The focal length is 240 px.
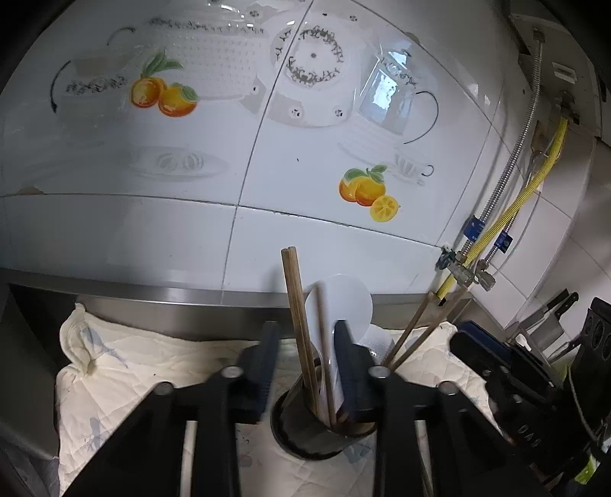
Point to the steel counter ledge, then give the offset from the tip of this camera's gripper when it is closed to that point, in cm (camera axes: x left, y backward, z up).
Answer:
(152, 295), offset (17.3, -9.2, 0.1)

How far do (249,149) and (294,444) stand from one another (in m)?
0.318

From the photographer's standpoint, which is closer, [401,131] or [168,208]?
[168,208]

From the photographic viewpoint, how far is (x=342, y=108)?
0.189m

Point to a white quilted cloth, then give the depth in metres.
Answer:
(126, 375), 0.216 metres

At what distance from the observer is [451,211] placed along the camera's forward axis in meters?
0.332

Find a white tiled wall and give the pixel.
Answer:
(244, 159)

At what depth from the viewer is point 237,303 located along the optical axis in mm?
266

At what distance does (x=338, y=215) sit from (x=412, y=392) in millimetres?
225

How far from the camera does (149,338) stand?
0.234 m

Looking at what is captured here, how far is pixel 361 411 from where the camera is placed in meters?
0.064

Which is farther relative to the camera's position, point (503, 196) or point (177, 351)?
point (503, 196)

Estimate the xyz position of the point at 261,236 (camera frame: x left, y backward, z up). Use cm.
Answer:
(4.9, -25.1, 3.1)

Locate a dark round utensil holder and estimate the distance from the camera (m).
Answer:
[313, 431], 0.185 m

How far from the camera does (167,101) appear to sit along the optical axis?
0.134 meters

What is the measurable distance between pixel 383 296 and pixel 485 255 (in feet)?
0.946

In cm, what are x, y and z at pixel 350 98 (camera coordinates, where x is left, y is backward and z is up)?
(-4.3, -18.4, 16.3)

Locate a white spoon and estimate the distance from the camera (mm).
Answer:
(343, 306), 243 mm

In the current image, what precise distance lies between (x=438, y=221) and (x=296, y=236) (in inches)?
9.41

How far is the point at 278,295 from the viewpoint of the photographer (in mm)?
302

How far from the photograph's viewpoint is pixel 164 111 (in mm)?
138

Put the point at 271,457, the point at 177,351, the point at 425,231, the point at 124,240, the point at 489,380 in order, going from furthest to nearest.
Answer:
the point at 425,231 > the point at 177,351 > the point at 271,457 > the point at 124,240 > the point at 489,380
